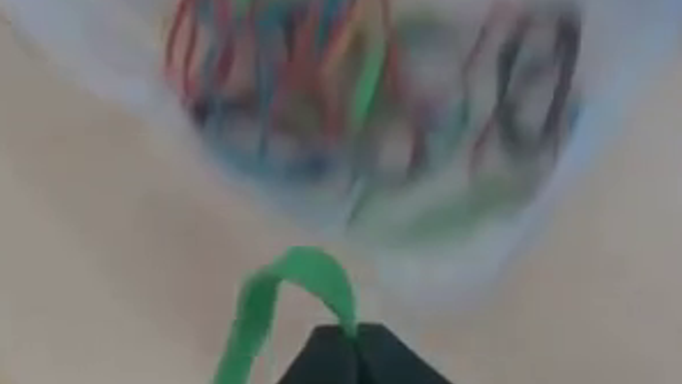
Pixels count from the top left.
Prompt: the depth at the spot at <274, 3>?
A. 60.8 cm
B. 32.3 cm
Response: B. 32.3 cm

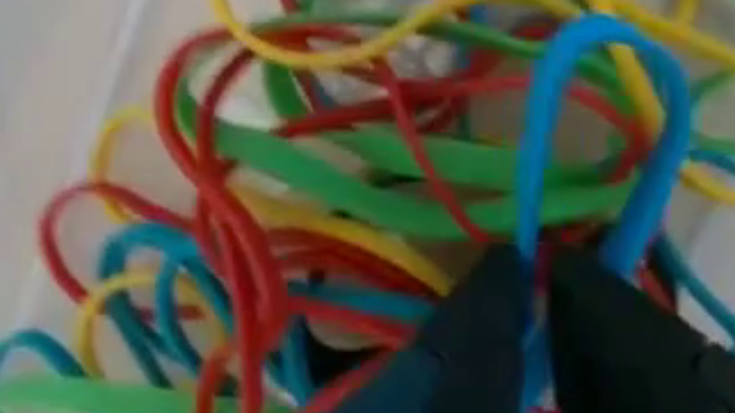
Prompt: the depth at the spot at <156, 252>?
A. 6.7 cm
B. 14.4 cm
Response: B. 14.4 cm

